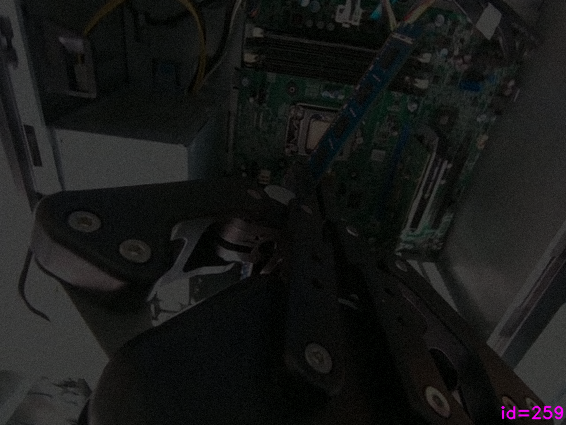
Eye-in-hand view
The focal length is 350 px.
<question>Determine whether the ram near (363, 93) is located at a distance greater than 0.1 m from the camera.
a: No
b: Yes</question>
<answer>b</answer>
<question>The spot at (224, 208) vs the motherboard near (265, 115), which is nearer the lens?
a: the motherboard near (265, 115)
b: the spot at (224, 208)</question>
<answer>b</answer>
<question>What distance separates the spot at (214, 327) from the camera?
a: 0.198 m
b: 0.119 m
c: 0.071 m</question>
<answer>c</answer>
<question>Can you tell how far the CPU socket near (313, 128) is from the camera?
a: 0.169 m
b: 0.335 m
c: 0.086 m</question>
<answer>b</answer>
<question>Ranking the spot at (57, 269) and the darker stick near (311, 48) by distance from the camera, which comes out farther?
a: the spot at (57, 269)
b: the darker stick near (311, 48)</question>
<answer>b</answer>
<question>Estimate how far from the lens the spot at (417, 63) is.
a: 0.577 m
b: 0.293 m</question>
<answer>b</answer>
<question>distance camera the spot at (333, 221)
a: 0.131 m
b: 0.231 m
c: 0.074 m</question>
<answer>a</answer>
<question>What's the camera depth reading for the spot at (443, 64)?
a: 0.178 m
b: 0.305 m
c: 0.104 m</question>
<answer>b</answer>
